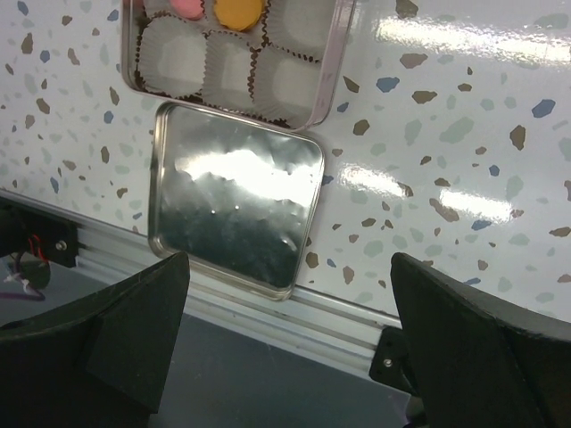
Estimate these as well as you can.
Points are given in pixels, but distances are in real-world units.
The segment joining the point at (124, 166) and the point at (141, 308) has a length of 14.0 inches.
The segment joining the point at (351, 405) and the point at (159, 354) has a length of 14.6 inches.
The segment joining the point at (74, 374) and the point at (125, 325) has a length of 0.8 inches.
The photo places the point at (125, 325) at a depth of 3.7 inches.
